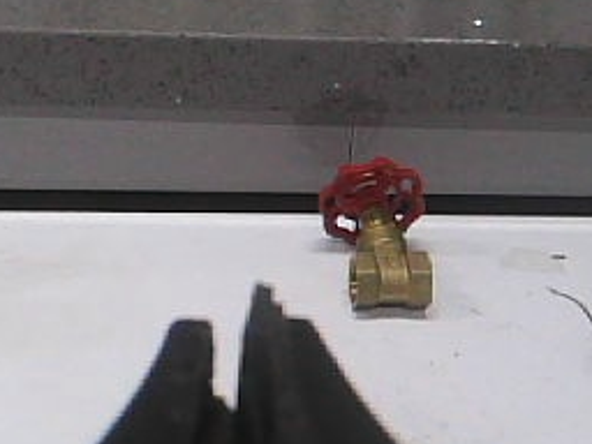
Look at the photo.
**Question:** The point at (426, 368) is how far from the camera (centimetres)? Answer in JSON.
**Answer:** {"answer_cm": 47.2}

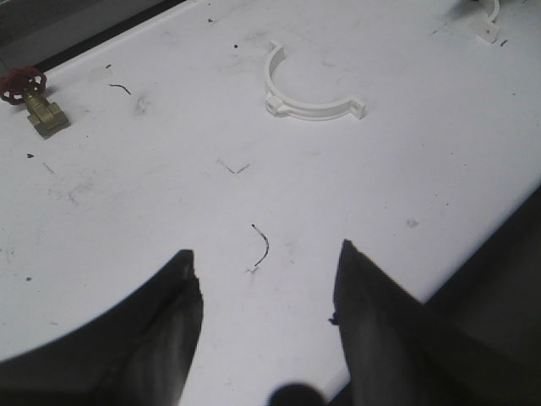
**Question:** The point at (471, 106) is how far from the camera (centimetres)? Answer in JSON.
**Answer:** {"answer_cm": 46.3}

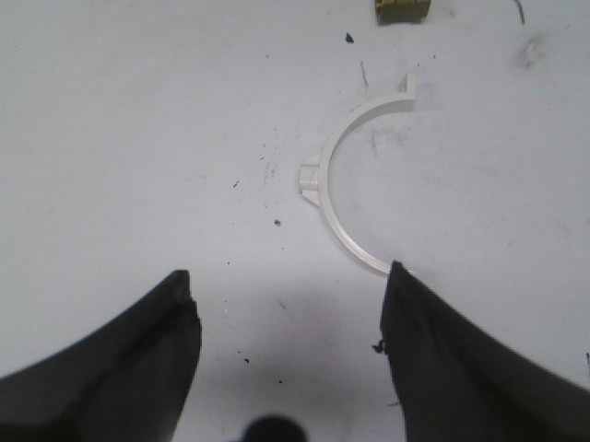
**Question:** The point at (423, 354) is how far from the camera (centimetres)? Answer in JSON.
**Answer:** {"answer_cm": 9.5}

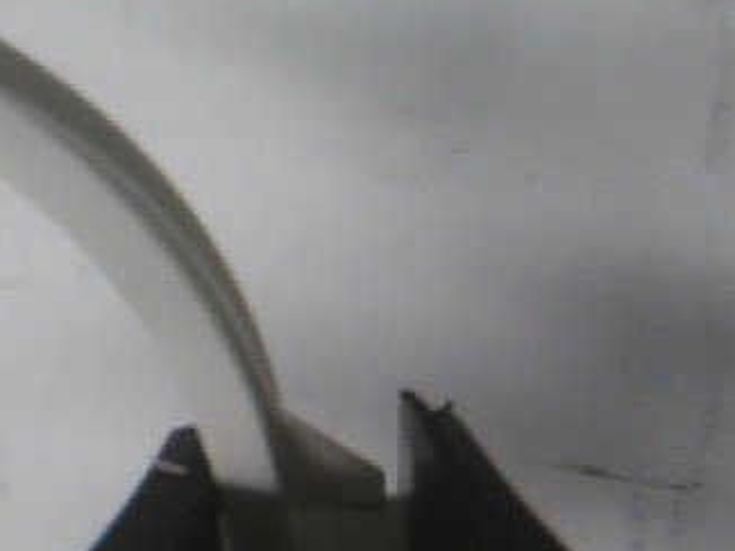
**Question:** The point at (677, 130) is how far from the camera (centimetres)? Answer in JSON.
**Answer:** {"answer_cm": 26.7}

